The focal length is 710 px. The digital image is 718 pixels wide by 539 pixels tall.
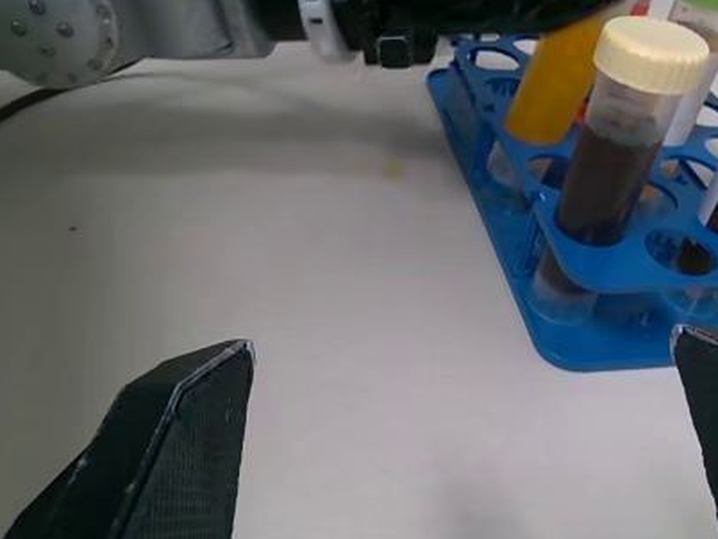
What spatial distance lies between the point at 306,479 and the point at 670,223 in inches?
6.70

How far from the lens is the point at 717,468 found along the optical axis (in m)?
0.085

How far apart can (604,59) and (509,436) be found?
12.8 centimetres

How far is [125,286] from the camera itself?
28.4 cm

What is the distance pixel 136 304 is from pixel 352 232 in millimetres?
98

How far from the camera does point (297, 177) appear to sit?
34.9 centimetres

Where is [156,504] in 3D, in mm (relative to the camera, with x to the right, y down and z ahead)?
(-19, 22, 66)

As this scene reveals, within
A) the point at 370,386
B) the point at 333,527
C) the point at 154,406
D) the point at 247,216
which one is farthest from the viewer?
the point at 247,216

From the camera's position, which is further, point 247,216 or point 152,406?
point 247,216

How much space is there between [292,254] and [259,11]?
0.328 ft

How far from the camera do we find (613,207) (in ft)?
0.816

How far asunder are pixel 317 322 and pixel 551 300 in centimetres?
9.3

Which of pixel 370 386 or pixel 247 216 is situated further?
pixel 247 216

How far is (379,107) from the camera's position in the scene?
0.405 meters

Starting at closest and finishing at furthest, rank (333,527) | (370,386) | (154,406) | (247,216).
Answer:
(154,406) < (333,527) < (370,386) < (247,216)

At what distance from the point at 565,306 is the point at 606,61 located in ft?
0.319

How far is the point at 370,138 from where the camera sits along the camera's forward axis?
380 mm

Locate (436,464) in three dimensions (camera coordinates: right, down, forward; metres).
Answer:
(0.026, 0.065, 0.231)

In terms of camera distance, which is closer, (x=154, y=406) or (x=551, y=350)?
(x=154, y=406)

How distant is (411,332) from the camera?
0.277 meters

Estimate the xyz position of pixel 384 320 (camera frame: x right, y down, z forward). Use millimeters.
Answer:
(10, 20, 281)

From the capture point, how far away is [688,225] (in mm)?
271

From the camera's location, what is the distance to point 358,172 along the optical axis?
1.169 ft
